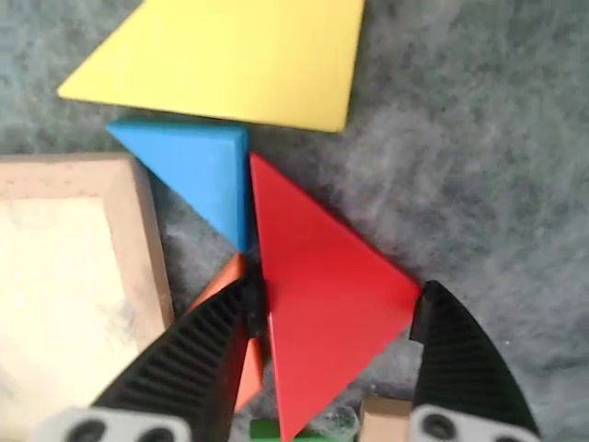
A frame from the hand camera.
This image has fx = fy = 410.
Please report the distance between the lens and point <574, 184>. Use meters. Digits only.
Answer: 0.11
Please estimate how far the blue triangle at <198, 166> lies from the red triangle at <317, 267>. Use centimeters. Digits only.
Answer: 4
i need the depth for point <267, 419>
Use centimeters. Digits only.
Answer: 15
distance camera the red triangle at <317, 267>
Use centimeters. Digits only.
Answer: 11
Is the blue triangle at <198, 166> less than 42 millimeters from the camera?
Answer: No
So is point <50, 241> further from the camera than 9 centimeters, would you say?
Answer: Yes
